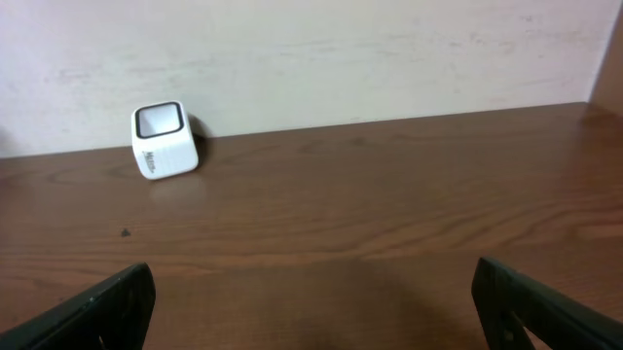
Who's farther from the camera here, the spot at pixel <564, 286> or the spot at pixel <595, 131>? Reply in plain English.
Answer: Of the pair the spot at pixel <564, 286> and the spot at pixel <595, 131>, the one farther out is the spot at pixel <595, 131>.
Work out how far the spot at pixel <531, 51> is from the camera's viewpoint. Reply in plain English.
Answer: The distance between the lens and the spot at pixel <531, 51> is 21.3 inches.
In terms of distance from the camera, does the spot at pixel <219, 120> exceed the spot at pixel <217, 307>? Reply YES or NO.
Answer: YES
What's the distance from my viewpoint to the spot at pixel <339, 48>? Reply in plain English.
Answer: In camera coordinates, the spot at pixel <339, 48> has a depth of 20.9 inches.
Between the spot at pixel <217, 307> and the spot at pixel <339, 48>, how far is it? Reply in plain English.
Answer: Taking depth into account, the spot at pixel <339, 48> and the spot at pixel <217, 307> are 17.2 inches apart.
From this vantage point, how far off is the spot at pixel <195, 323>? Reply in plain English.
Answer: From where the picture was taken, the spot at pixel <195, 323> is about 10.6 inches away.
